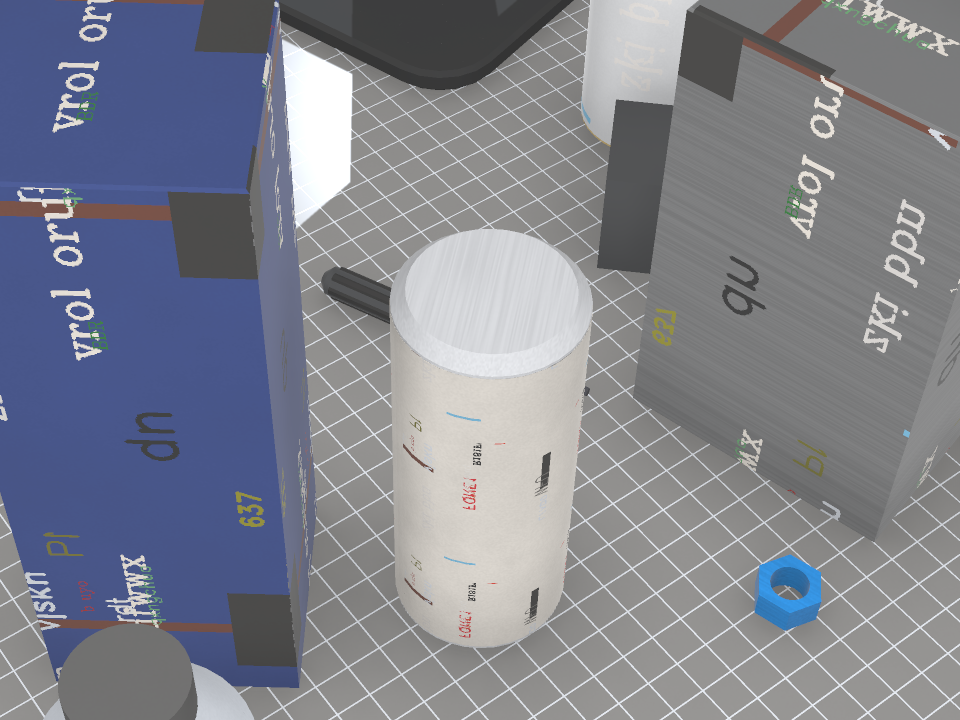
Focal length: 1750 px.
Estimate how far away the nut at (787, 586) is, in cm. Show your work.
Physical span ≈ 2.4 cm
Edge pixels: (787, 555), (787, 629)
Apparent span = 629 - 555 = 74 px
Distance from the camera = focal length × physical span / apparent span = 1750 × 2.4 / 74 = 56.8 cm
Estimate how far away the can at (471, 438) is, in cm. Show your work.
Physical span ≈ 5.1 cm
Edge pixels: (392, 438), (578, 438)
Apparent span = 578 - 392 = 186 px
Distance from the camera = focal length × physical span / apparent span = 1750 × 5.1 / 186 = 48.0 cm
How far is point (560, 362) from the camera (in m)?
0.444
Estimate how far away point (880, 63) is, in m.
0.467
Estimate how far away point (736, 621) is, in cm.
54.6
